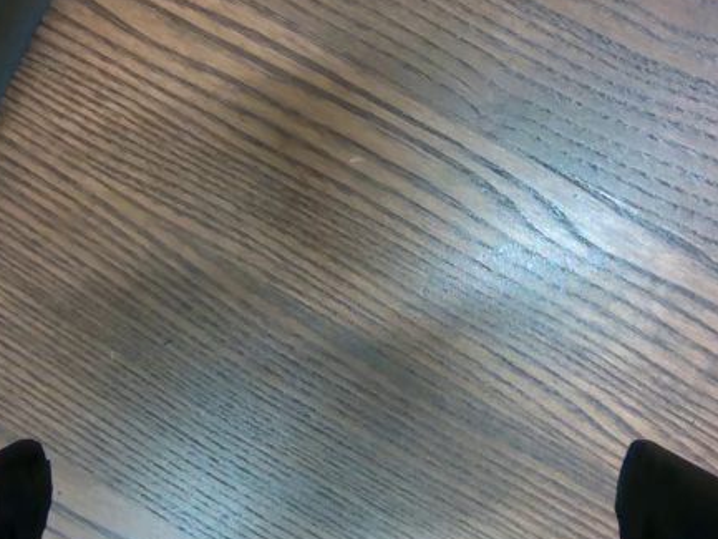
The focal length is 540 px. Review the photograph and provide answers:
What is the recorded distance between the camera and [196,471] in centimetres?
17.7

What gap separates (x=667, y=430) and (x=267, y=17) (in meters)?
0.177

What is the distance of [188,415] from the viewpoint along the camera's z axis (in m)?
0.176

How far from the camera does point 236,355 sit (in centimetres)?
17.3

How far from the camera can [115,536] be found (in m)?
0.181

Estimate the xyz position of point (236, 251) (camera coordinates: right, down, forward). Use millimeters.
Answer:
(-39, -6, 170)

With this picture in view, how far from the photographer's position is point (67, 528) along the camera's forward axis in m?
0.181

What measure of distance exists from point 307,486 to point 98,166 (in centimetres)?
12.5

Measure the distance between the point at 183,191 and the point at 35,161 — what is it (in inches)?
2.01

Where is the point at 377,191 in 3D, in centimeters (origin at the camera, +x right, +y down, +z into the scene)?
(0.5, -2.4, 16.7)

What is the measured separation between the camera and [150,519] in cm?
18.0

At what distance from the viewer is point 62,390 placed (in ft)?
0.580

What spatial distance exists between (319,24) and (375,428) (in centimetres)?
12.7

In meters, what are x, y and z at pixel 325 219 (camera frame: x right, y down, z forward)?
(-0.011, -0.015, 0.168)

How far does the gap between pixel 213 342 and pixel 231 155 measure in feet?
0.198

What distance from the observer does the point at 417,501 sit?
0.576ft

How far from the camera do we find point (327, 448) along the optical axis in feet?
0.574

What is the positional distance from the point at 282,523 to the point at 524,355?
97mm
